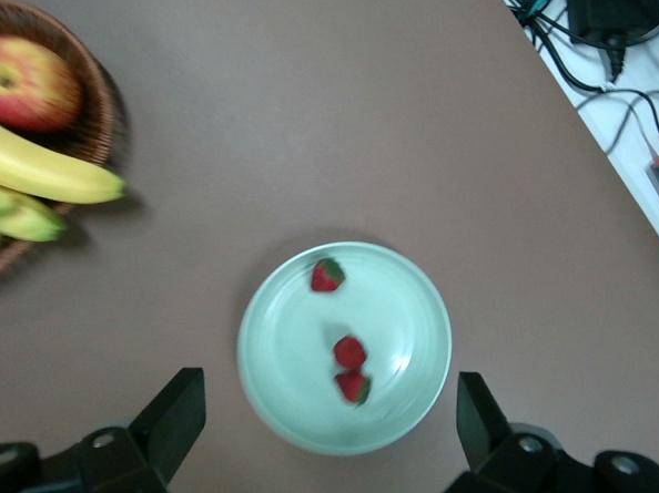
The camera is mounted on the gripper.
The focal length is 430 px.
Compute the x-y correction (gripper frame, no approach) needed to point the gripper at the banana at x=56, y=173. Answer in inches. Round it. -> 9 in to the left / 4 in up
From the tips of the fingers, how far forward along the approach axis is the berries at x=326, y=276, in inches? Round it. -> approx. 9 in
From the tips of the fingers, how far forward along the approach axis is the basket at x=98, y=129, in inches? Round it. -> approx. 9 in
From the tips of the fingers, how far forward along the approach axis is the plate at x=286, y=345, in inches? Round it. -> approx. 10 in
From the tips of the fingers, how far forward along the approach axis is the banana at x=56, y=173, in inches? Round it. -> approx. 7 in
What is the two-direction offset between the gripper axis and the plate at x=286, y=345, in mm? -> 60 mm to the left / 69 mm down
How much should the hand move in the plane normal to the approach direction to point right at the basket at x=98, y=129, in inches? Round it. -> 9 in to the left / 5 in up
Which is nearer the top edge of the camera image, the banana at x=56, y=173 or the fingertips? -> the banana at x=56, y=173
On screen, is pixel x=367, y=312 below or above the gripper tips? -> above
